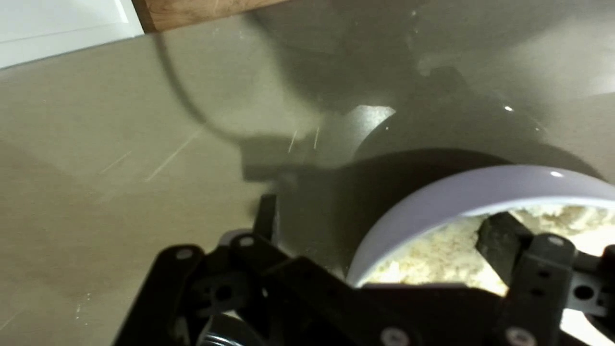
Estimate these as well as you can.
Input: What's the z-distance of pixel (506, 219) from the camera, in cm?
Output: Roughly 13.5 cm.
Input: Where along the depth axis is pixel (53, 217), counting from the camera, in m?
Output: Roughly 0.252 m.
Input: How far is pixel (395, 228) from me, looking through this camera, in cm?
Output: Roughly 15.8 cm.
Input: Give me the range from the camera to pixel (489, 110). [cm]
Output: Roughly 18.4 cm.
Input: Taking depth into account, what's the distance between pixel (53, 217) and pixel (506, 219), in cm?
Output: Roughly 28.4 cm.
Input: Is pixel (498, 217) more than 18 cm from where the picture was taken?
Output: No.
